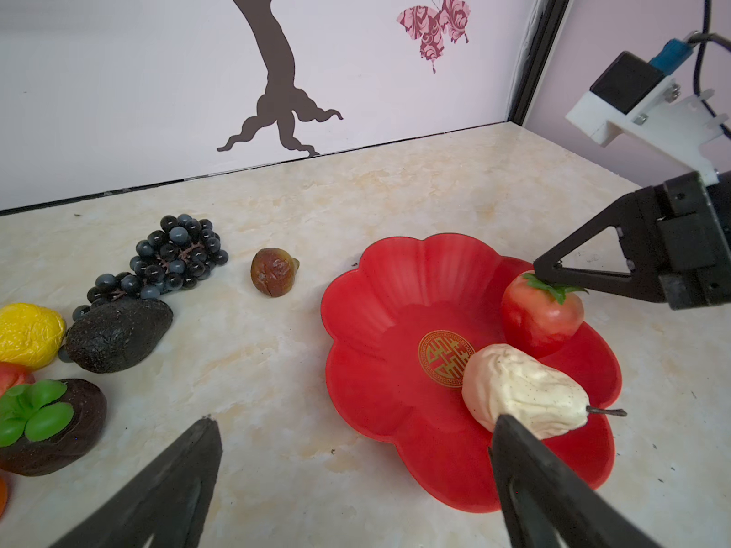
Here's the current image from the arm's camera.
**Question:** Check whether the distance from the camera to the point at [351, 480] is below 500 mm. Answer yes or no.
**Answer:** yes

**Question:** Depth reading at the blue plug located at [670, 49]?
**Answer:** 198 mm

**Question:** How far does the camera sit from the point at [498, 333]?
**Answer:** 343 mm

**Question:** Give the depth of the point at [227, 513] relative to the camera.
**Answer:** 221 mm

**Question:** From this vantage point, how far off is the point at [459, 480]?
**Answer:** 213 mm

**Question:** Would you say the point at [546, 220] lies more than 240 mm from where the camera is? Answer yes or no.
**Answer:** yes

**Question:** How do the point at [409, 181] and the point at [448, 224] compare, which is closer to the camera?
**Answer:** the point at [448, 224]

